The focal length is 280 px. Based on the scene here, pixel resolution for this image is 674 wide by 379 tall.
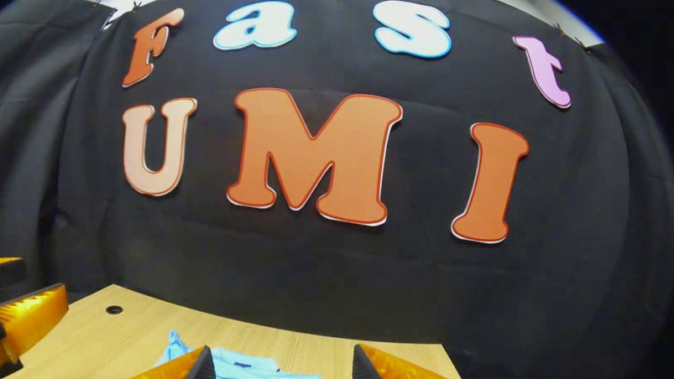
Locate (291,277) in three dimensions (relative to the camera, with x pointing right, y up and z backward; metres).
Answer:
(-0.102, -0.233, -0.588)

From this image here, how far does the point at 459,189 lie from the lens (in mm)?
547

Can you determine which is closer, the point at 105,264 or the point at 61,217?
the point at 61,217

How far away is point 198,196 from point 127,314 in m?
0.428

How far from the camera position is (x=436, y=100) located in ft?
1.792

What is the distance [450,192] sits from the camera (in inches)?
21.57

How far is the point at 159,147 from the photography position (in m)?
0.586

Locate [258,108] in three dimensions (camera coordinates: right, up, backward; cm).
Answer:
(-16.4, 21.1, -56.1)

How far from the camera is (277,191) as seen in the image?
565 millimetres

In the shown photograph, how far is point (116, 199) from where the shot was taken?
1.975ft

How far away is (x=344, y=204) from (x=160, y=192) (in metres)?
0.466

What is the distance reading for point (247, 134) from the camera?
564 millimetres

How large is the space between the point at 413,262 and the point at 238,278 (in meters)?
0.422

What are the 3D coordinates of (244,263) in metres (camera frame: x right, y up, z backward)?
(-0.218, -0.199, -0.589)

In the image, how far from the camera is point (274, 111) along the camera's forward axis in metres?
0.560

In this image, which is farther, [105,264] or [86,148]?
[105,264]

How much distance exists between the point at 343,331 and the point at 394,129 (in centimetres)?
56.6

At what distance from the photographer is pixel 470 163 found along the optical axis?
54.3cm

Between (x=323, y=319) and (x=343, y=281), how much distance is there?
14.1 cm

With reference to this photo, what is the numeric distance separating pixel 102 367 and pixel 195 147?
60.2 centimetres
